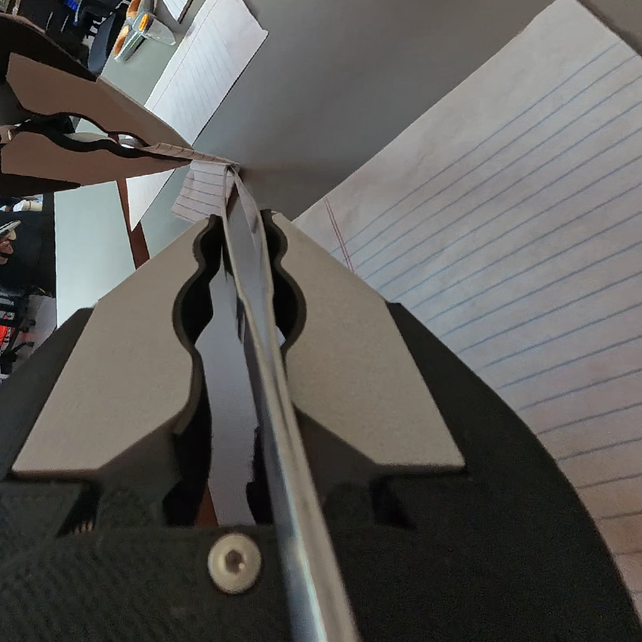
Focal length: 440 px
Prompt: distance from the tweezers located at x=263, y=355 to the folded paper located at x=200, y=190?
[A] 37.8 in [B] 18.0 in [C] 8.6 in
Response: C

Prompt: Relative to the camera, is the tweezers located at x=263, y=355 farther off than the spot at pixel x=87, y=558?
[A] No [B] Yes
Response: B

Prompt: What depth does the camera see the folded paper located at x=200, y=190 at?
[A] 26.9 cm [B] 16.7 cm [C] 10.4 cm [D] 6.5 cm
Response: A

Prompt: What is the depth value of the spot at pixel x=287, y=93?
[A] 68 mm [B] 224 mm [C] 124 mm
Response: B

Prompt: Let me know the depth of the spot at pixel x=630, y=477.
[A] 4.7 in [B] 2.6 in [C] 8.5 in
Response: A

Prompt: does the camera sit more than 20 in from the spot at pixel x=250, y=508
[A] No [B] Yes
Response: A

